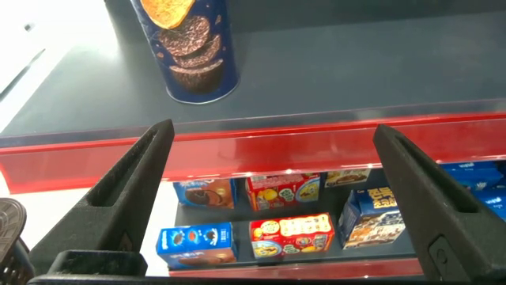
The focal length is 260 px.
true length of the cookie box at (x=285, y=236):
14.7 cm
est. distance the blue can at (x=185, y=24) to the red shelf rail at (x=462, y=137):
22.1 cm
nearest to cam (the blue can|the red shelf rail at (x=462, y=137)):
The blue can
